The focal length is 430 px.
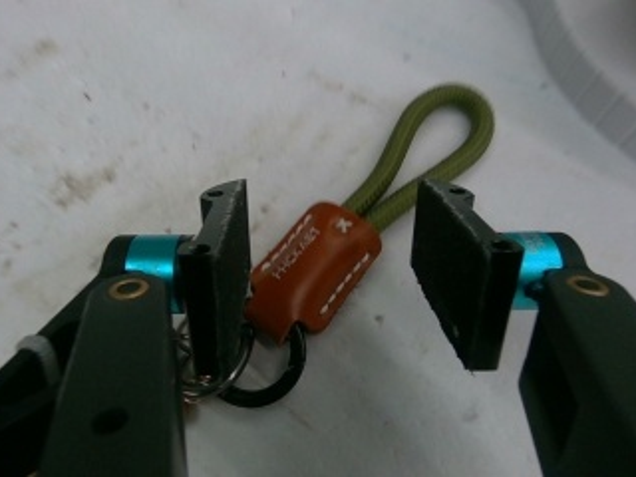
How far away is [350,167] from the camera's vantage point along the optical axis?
14.1 centimetres

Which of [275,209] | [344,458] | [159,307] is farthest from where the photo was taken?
[275,209]

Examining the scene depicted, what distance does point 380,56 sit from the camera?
16.4cm

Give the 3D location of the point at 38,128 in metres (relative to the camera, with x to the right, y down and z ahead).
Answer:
(-0.102, -0.040, 0.151)

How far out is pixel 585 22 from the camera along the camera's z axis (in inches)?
5.90

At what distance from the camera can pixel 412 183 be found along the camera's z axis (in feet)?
0.429

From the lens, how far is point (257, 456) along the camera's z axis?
0.104 meters

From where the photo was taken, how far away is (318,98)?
0.155 m

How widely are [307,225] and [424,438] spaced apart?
0.061 metres

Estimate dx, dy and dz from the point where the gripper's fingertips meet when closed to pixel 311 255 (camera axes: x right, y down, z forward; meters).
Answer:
(-0.005, -0.002, 0.000)

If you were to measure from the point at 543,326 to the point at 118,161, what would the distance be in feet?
0.437

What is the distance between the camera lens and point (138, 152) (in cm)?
14.5

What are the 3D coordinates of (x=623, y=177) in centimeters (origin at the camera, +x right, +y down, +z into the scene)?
(9.5, -1.9, 13.8)

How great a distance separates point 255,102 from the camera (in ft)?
0.507

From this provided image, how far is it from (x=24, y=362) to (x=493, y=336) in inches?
3.04

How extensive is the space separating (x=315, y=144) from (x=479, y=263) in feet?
0.274

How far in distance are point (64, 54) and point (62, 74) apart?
12 mm

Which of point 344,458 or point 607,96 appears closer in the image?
point 344,458

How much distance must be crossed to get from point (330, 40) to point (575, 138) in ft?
0.308

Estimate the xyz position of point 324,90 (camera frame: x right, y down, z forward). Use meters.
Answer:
(0.002, -0.054, 0.157)

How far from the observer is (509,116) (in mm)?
150

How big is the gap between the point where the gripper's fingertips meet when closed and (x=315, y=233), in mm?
9

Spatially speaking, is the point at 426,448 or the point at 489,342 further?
the point at 426,448

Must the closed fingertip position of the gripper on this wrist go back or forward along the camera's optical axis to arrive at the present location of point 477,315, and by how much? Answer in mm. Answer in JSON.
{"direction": "back", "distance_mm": 35}

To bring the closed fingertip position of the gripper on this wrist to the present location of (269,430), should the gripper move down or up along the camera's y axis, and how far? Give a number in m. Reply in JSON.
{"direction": "down", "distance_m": 0.041}

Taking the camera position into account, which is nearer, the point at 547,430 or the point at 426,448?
the point at 547,430

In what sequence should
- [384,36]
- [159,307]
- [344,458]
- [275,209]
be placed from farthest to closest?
[384,36] → [275,209] → [344,458] → [159,307]
